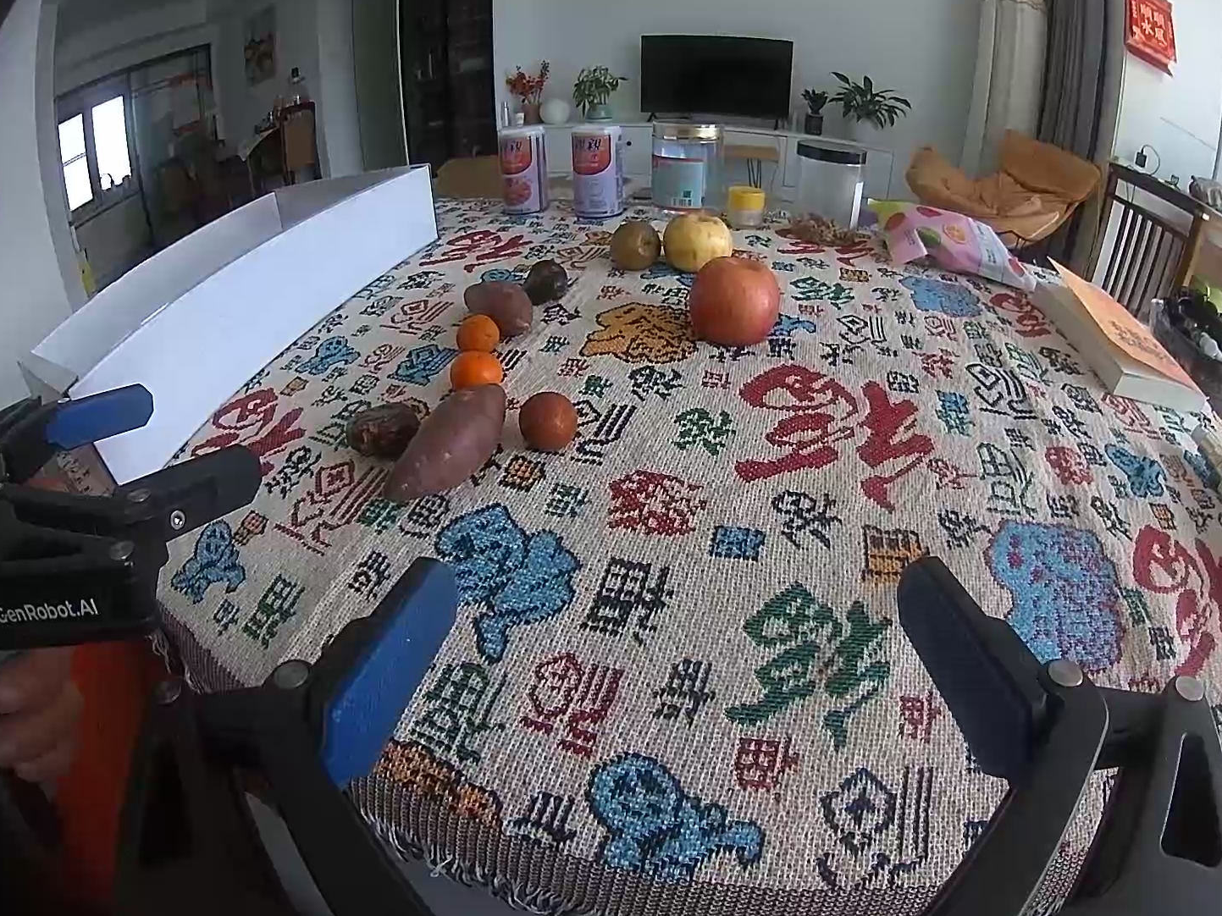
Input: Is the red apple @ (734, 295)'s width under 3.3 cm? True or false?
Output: False.
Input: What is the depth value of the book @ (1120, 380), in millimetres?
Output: About 320 mm.
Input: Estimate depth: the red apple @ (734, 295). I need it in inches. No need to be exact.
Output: About 13 in.
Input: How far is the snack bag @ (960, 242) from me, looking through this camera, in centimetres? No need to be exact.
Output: About 50 cm.
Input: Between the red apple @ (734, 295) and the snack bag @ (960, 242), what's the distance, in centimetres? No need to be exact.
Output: About 34 cm.
